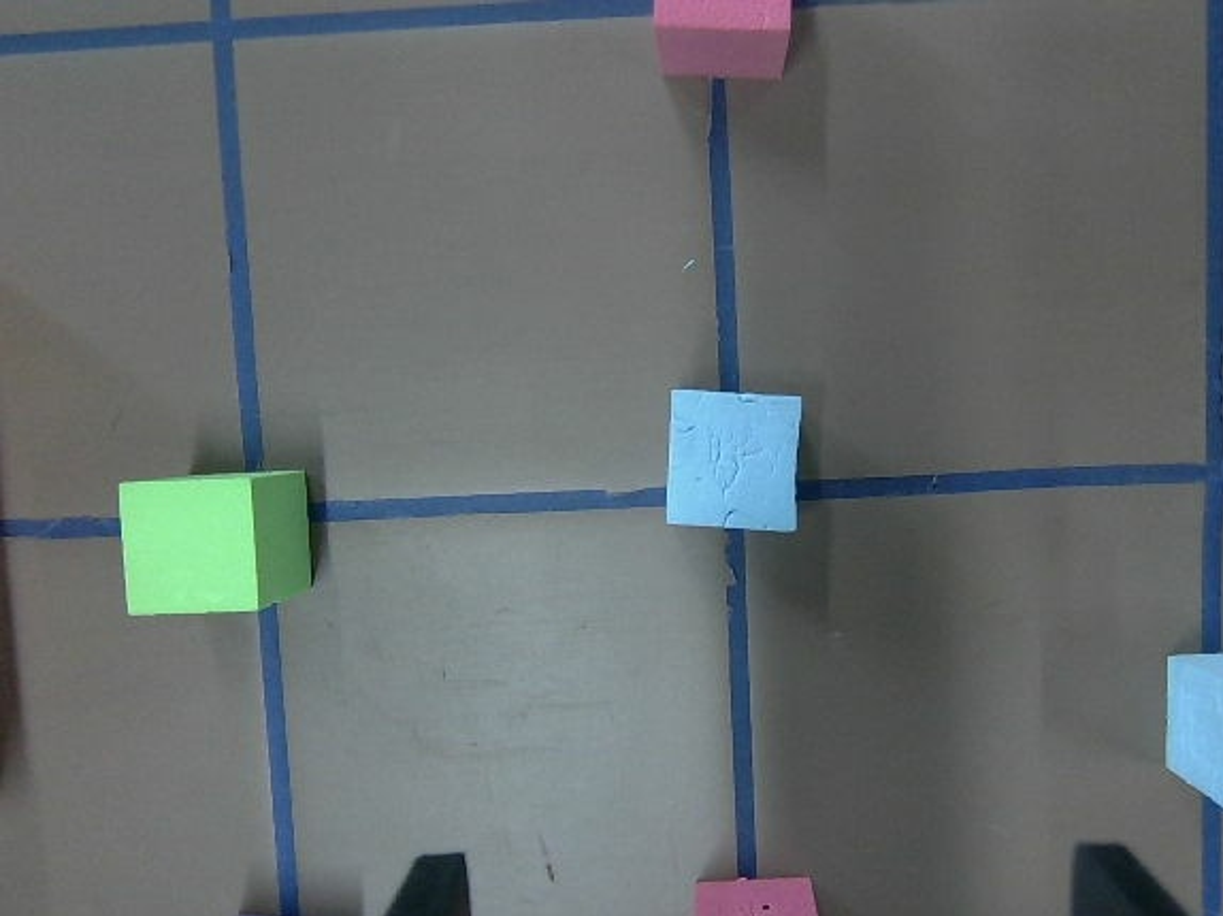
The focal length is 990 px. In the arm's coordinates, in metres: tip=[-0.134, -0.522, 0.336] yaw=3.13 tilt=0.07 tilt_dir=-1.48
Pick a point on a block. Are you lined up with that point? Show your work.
Block: at (209, 542)
Where the gripper would land: (723, 601)
Offset right in the image ≈ -0.234 m
Offset up in the image ≈ 0.038 m
Image right, in the arm's axes = (cos(yaw), sin(yaw)) = (cos(3.13), sin(3.13)) = (-1.000, 0.012)
Image up, in the arm's axes = (-sin(yaw), cos(yaw)) = (-0.012, -1.000)
Move = offset right × image right + offset up × image up = -0.234 × (-1.000, 0.012) + 0.038 × (-0.012, -1.000) = (0.234, -0.041) m
New position = tip + move = (-0.134, -0.522) + (0.234, -0.041) = (0.100, -0.563) m
Length of the move = √(0.234² + (-0.041)²) = 0.238 m
Lined up (within 0.02 m)? 0.238 ≥ 0.02, so no
